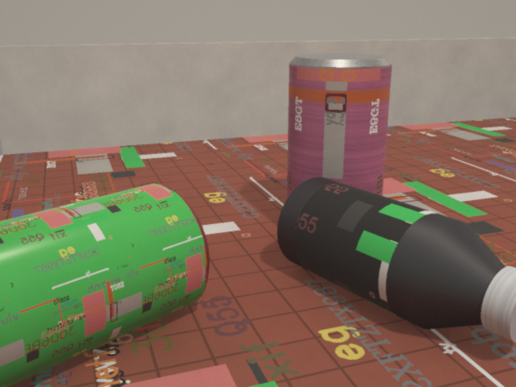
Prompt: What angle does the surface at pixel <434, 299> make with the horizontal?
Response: 87°

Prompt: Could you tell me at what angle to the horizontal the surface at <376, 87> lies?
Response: 90°

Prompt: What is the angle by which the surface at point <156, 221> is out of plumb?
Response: 49°

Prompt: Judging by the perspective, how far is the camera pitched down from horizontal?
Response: 18°

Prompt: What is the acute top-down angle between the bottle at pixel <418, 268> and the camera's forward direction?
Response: 38°

